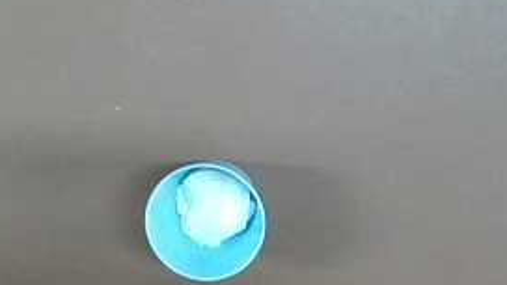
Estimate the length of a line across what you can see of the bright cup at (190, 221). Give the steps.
Actual size ≈ 8.3 cm
Opposite edges: (146, 221), (265, 221)
Apparent size = 265 - 146 = 119 px
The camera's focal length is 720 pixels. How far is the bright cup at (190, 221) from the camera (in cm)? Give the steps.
Depth = focal length * actual size / apparent size = 720 * 8.3 / 119 = 50.2 cm
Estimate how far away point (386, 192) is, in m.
0.536
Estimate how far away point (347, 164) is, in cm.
53.1
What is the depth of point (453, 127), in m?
0.522
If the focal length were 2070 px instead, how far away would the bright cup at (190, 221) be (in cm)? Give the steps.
Depth = focal length * actual size / apparent size = 2070 * 8.3 / 119 = 144.4 cm
